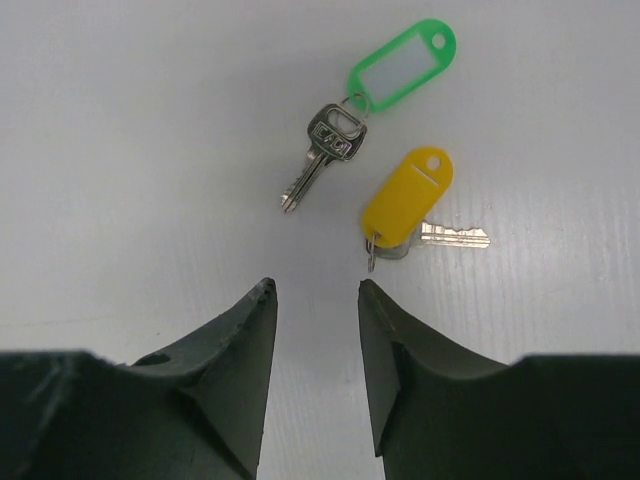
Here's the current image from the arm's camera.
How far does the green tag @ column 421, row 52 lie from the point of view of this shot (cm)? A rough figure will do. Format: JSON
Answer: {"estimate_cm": 16}
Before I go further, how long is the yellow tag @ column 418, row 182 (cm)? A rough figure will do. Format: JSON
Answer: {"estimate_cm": 5}
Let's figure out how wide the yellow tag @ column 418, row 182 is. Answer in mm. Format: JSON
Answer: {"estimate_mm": 22}
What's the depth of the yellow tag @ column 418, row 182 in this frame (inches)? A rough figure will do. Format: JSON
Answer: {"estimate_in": 7}
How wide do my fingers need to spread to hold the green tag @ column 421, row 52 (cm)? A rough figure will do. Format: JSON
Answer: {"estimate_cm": 2}
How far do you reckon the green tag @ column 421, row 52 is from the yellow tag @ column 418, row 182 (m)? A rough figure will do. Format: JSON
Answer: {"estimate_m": 0.05}
